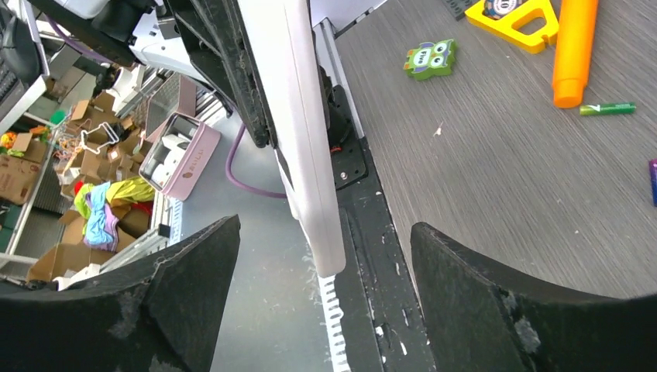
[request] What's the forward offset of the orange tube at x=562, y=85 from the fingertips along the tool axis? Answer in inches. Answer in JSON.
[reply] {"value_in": 8.9}
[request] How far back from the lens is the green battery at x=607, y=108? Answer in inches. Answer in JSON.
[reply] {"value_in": 13.1}
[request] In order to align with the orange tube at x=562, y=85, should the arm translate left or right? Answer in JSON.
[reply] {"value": "right"}
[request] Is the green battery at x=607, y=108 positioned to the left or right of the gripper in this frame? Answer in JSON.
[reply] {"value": "right"}
